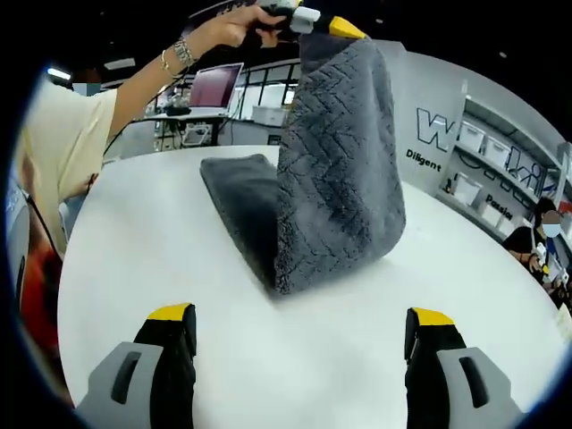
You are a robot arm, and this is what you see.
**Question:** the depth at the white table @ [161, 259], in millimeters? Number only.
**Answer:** 163

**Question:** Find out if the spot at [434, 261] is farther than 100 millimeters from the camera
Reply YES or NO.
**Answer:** YES

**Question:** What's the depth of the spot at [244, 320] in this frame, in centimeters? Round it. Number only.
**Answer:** 14

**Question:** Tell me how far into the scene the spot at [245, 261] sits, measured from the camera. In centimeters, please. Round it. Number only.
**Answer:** 20

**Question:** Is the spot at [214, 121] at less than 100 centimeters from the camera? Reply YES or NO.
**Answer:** YES

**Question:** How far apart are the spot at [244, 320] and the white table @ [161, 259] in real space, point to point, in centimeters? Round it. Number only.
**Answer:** 11

